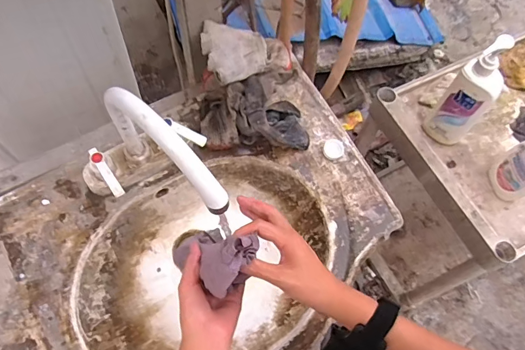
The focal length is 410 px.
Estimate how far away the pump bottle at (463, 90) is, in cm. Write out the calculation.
Edges: (511, 35), (435, 141)
Physical size ≈ 25.1 cm
Size in the image = √((511 − 435)² + (141 − 35)²) = 130 px
Distance = focal length × physical size / size in the image = 410 × 25.1 / 130 = 79.2 cm
